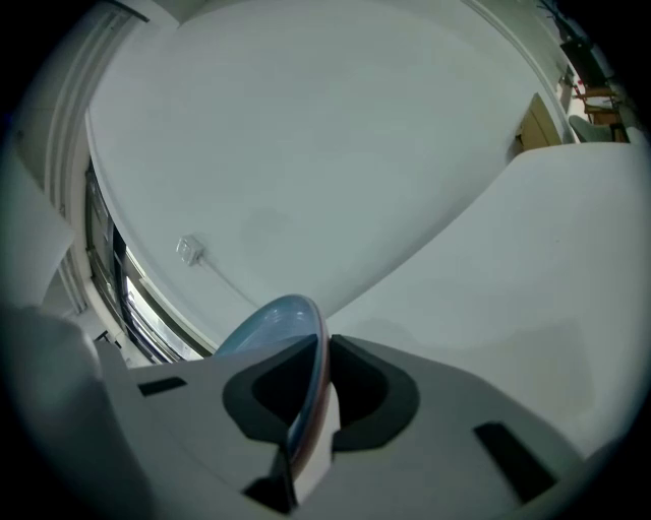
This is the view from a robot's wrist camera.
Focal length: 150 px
Find the plate. Give the pixel, then the depth in millimeters. Write "absent" for anything that's not in the picture.
Answer: [276, 323], 164 mm
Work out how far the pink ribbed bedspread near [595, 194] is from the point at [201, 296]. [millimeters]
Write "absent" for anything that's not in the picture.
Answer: absent
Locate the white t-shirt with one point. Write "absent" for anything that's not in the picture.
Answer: absent
